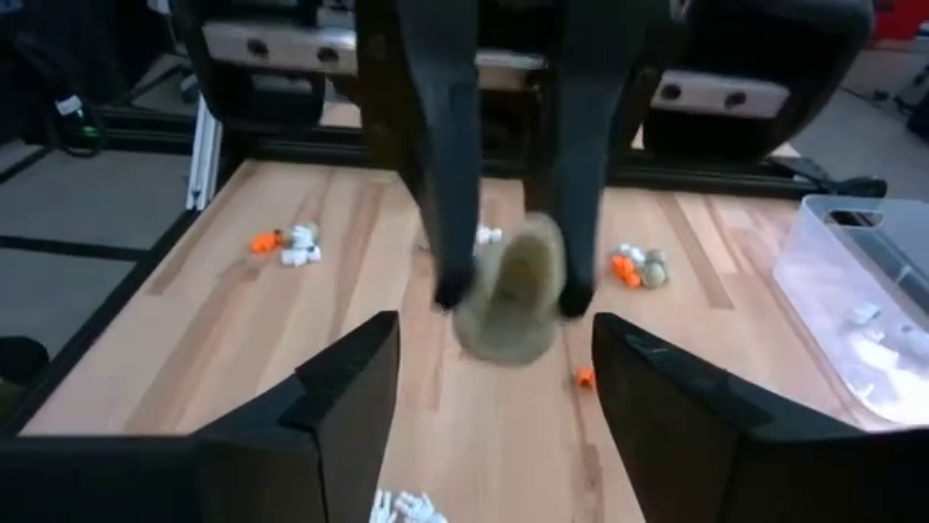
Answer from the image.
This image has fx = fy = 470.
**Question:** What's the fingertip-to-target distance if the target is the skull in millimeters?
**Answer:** I estimate 27 millimetres.

